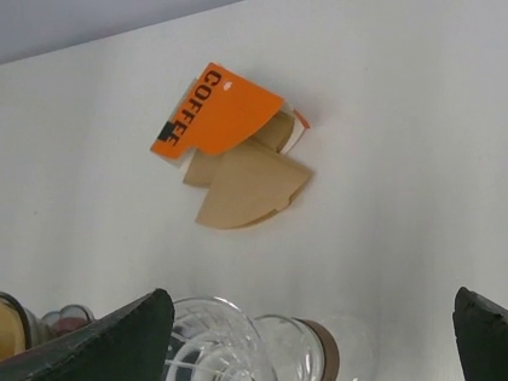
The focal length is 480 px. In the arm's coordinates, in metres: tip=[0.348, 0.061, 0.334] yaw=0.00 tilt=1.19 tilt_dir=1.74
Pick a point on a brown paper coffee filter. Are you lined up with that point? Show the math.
Brown paper coffee filter: pixel (257, 183)
Going straight down, the gripper lands at: (454, 349)
Error right in the picture: about -0.202 m
Error up in the picture: about 0.186 m
Picture right, in the arm's axes = (cos(yaw), sin(yaw)) = (cos(0.00), sin(0.00)) = (1.000, 0.000)
Picture up, in the arm's axes = (-sin(yaw), cos(yaw)) = (0.000, 1.000)
Move = error right * picture right + error up * picture up = -0.202 * (1.000, 0.000) + 0.186 * (0.000, 1.000) = (-0.202, 0.186) m
Target = tip + move = (0.348, 0.061) + (-0.202, 0.186) = (0.146, 0.247) m
Distance to move = sqrt((-0.202)^2 + 0.186^2) = 0.275 m
Lined up (within 0.02 m)? 0.275 >= 0.02, so no
